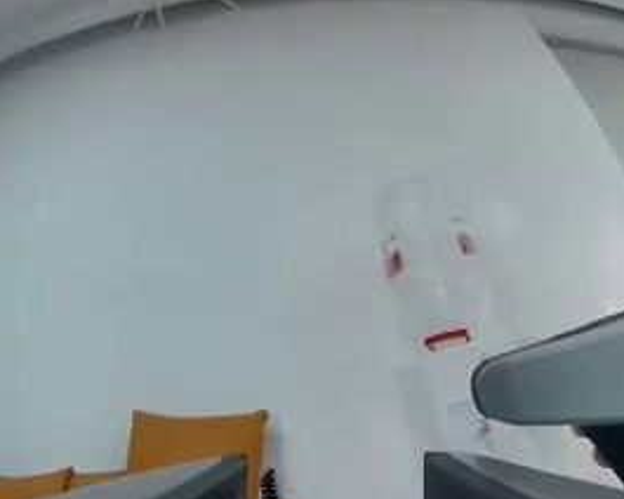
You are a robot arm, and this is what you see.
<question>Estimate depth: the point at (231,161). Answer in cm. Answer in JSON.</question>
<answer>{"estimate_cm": 139.4}</answer>
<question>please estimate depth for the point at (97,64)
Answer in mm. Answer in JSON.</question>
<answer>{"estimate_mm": 1725}</answer>
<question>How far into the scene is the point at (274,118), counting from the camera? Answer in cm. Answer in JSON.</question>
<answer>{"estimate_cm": 147.7}</answer>
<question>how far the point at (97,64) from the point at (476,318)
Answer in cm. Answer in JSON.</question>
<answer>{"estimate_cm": 218.6}</answer>
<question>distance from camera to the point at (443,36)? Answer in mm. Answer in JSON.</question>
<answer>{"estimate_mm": 1722}</answer>
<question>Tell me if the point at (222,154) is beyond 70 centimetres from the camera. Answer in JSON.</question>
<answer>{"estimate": true}</answer>
